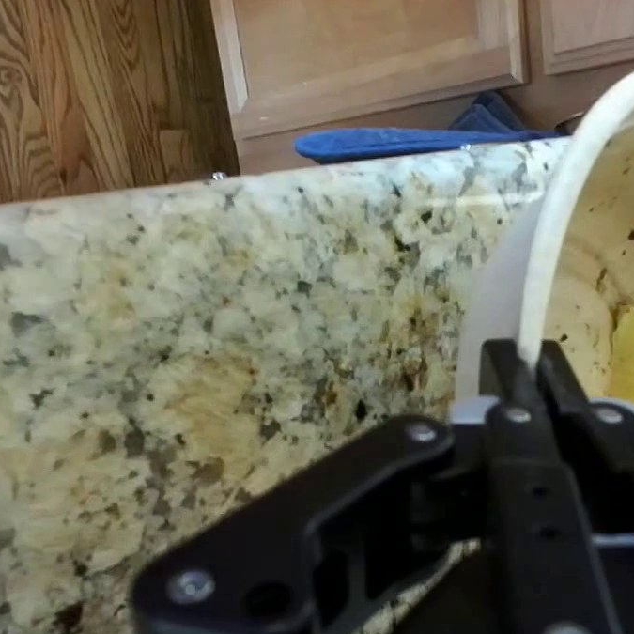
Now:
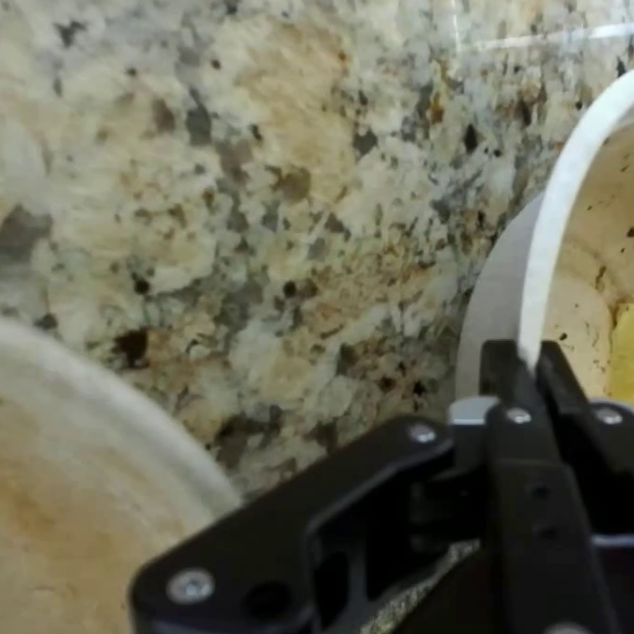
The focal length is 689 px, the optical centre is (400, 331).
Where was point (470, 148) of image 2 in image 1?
[360, 420]
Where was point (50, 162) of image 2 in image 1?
[19, 493]
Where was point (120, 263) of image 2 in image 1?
[66, 557]
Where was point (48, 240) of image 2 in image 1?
[12, 549]
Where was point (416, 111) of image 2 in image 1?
[313, 401]
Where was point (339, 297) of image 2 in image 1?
hidden
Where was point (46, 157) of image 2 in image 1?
[16, 489]
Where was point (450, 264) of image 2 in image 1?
hidden
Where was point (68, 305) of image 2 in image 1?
[22, 595]
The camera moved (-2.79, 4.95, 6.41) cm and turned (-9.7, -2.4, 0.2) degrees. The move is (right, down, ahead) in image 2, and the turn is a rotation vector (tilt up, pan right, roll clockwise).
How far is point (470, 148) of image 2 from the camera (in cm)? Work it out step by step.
Same point in image 1: (360, 420)
Lens distortion: small
Without the rotation = (360, 420) rotated by (9.7, 2.4, -0.2) degrees = (389, 303)
Parallax in y = 303 - 148 = 155 px
Pixels from centre = 303 - 331 = -28 px
Depth = (focal length × move down - pixels from centre × move ahead) / parallax = (689 × 4.95 - (-28) × 6.41) / 155 = (3410.55 - (-179.48)) / 155 = 3590.03 / 155 = 23.2 cm
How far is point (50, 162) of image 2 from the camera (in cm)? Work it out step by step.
Same point in image 1: (19, 493)
Lens distortion: small
Without the rotation = (19, 493) rotated by (9.7, 2.4, -0.2) degrees = (65, 373)
Parallax in y = 373 - 162 = 211 px
Pixels from centre = 373 - 331 = 42 px
Depth = (focal length × move down - pixels from centre × move ahead) / parallax = (689 × 4.95 - 42 × 6.41) / 211 = (3410.55 - 269.22) / 211 = 3141.33 / 211 = 14.9 cm
